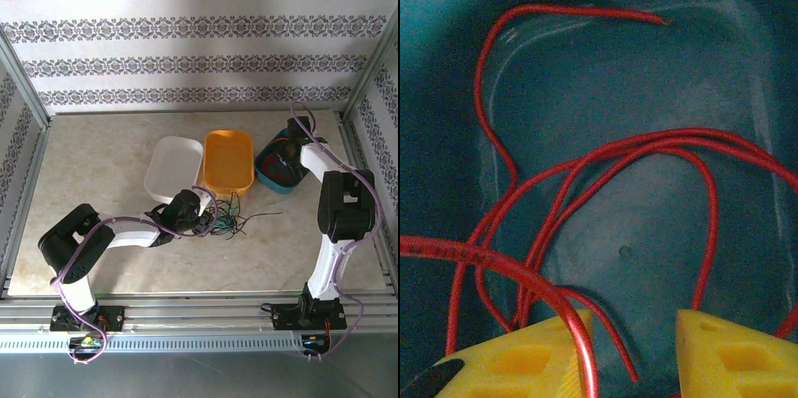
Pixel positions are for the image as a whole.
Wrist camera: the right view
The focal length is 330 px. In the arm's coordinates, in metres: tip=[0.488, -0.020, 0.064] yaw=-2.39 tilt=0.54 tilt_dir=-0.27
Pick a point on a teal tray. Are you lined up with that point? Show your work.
Teal tray: at (441, 99)
Spot straight below the gripper: (666, 285)
Gap right in the image ≈ -0.095 m
Gap up in the image ≈ 0.081 m
Image right, in the arm's axes = (cos(yaw), sin(yaw)) = (cos(-2.39), sin(-2.39)) = (-0.731, -0.683)
Image up, in the arm's axes = (-sin(yaw), cos(yaw)) = (0.683, -0.731)
Move = gap right × image right + gap up × image up = -0.095 × (-0.731, -0.683) + 0.081 × (0.683, -0.731) = (0.125, 0.006) m
New position = tip + move = (0.488, -0.020) + (0.125, 0.006) = (0.613, -0.014) m
Distance to move = √(0.125² + 0.006²) = 0.125 m
Lined up (within 0.02 m)? 0.125 ≥ 0.02, so no
